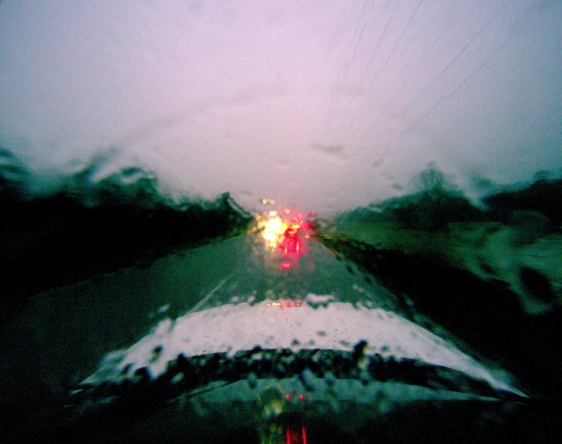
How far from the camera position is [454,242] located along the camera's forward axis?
4.49 metres

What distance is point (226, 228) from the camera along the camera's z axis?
33.9 metres

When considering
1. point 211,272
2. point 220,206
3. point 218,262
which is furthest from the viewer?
point 220,206

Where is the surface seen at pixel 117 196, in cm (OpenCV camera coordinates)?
(-1049, -152, 1319)

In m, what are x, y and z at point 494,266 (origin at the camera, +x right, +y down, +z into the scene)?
(3.73, 0.80, 3.73)

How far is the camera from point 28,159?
909 cm

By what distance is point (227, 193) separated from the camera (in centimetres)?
3710

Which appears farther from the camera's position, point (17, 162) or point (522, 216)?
point (522, 216)

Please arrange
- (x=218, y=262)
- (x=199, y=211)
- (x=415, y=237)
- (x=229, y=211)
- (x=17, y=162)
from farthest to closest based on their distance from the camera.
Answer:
(x=229, y=211) > (x=199, y=211) > (x=17, y=162) > (x=218, y=262) > (x=415, y=237)

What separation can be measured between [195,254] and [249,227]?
27946 mm

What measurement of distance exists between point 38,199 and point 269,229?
4668 cm

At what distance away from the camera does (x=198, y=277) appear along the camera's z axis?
6.02 metres

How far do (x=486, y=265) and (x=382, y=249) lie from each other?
3.06 meters

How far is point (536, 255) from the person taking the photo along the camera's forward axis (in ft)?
67.2

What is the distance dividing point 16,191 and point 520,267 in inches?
608

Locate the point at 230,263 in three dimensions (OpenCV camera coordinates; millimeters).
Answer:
(-2034, 1584, 7859)

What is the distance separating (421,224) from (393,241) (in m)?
1.43

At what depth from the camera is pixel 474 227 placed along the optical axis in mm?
4089

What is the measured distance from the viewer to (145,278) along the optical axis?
6.02m

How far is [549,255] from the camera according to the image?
67.2 ft

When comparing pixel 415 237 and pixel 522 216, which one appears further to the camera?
pixel 522 216

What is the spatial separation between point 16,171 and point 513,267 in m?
17.7

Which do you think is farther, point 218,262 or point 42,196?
point 42,196
